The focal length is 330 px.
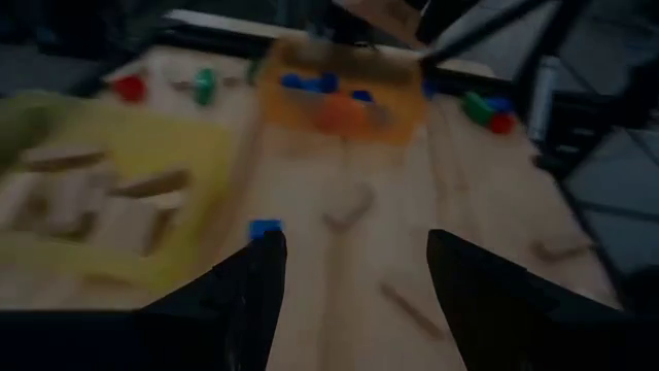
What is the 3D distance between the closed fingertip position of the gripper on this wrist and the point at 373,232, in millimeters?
291

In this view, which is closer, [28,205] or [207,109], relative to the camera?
[28,205]

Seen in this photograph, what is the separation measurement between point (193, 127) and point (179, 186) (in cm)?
7.1

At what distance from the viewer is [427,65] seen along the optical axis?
25.16 inches

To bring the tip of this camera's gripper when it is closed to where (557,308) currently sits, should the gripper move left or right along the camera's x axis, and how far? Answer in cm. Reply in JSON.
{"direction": "right", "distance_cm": 3.1}

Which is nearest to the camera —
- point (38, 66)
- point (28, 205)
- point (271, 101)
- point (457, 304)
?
point (457, 304)

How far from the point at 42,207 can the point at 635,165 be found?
9.744 feet

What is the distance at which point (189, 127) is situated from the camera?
39.0 cm

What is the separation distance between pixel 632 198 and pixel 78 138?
2584 millimetres

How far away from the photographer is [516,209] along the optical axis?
1.511 ft

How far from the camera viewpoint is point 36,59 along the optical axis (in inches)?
82.24

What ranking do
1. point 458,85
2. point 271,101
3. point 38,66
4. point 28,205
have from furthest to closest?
point 38,66, point 458,85, point 271,101, point 28,205

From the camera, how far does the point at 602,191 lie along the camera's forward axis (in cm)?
194.6

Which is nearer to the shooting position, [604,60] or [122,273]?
[122,273]

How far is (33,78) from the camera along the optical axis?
1948mm

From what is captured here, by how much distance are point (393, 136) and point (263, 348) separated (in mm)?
460

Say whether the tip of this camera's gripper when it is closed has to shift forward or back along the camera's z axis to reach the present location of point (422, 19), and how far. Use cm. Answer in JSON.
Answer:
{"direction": "forward", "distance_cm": 11.2}

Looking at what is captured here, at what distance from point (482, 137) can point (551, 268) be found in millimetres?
258

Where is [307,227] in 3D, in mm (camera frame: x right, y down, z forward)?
(-28, 45, 387)

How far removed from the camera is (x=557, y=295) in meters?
0.064

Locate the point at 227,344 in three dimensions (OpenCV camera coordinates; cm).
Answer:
(-1.8, 2.8, 5.8)

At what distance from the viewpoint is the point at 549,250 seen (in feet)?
1.304

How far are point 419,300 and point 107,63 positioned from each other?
59.3cm

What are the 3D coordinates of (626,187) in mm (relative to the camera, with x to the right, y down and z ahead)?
(1797, -8, 2010)

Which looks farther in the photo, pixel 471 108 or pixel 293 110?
pixel 471 108

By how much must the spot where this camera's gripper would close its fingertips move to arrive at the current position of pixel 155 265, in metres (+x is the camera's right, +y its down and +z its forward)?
(-0.155, 0.044, 0.163)

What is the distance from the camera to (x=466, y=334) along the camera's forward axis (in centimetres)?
8.4
